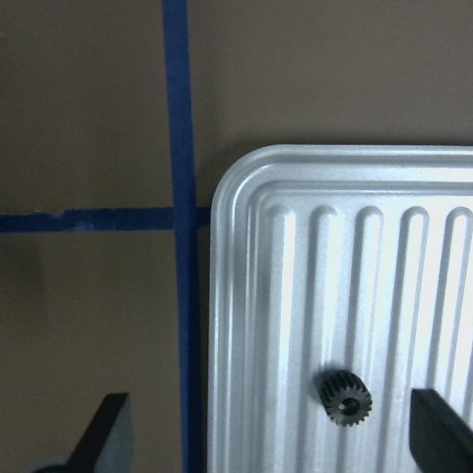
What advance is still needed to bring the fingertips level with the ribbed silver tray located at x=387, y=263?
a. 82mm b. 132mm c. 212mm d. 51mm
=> d
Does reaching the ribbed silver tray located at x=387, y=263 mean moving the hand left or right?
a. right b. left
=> a
